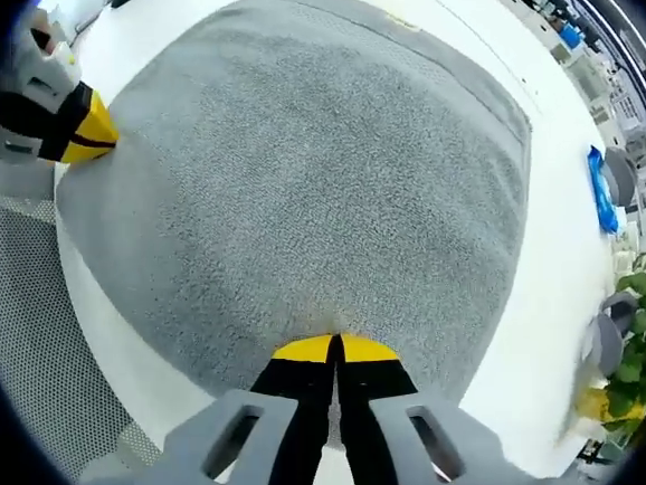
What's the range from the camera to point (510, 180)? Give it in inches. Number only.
5.9
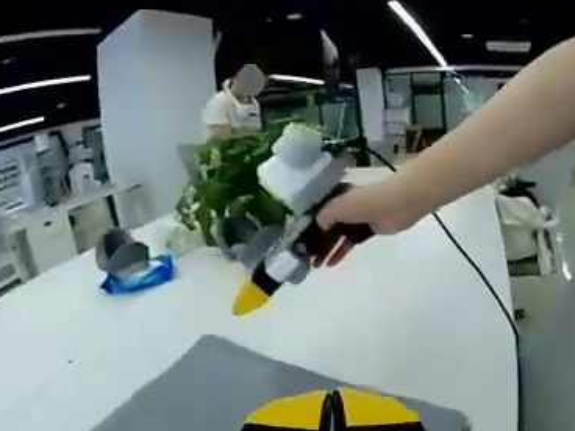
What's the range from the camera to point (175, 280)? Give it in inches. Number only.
26.5
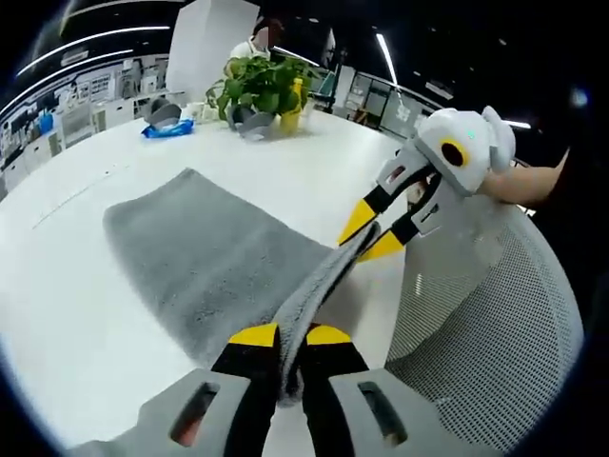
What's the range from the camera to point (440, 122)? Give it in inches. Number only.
4.3
